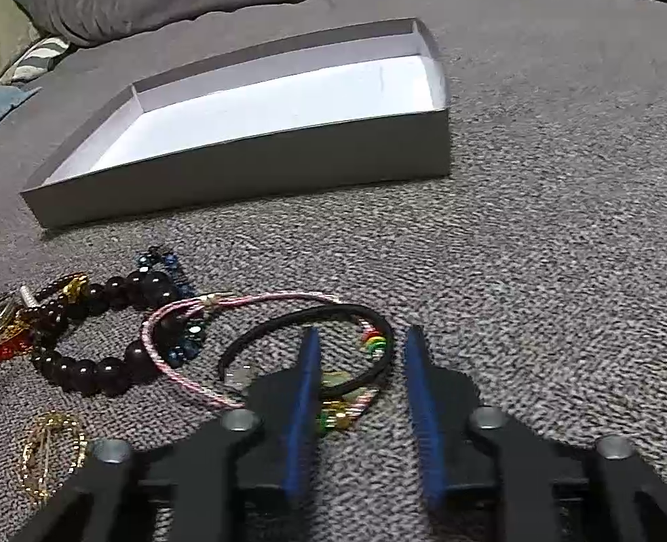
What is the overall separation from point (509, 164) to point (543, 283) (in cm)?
8.1

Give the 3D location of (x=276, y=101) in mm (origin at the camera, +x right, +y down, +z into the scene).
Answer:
(-46, -132, 309)

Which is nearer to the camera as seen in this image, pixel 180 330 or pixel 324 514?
pixel 324 514

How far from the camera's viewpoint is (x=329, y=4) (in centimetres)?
56.4

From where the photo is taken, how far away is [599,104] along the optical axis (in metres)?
0.220

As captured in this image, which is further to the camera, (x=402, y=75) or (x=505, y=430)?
(x=402, y=75)

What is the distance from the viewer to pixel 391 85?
0.932 ft

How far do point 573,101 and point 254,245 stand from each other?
8.72 inches

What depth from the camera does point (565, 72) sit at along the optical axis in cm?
26.4

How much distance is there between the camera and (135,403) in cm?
13.8

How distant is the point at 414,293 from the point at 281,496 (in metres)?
0.097

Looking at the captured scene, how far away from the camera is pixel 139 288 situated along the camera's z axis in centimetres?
17.8

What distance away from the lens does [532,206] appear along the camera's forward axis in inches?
6.61

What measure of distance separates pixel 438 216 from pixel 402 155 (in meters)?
0.037

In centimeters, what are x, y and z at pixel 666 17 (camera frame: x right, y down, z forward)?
(45.1, -33.6, 35.1)

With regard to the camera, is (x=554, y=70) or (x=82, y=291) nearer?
(x=82, y=291)

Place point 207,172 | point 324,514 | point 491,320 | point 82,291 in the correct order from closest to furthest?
point 324,514
point 491,320
point 82,291
point 207,172

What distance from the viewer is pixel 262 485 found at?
0.067m

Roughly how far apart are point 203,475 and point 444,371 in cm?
6.0

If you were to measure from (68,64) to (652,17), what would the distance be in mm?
1146

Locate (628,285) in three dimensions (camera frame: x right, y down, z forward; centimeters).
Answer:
(10.6, 0.7, 12.5)

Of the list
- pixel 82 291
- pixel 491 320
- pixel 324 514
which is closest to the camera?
pixel 324 514

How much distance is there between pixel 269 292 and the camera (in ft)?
0.553
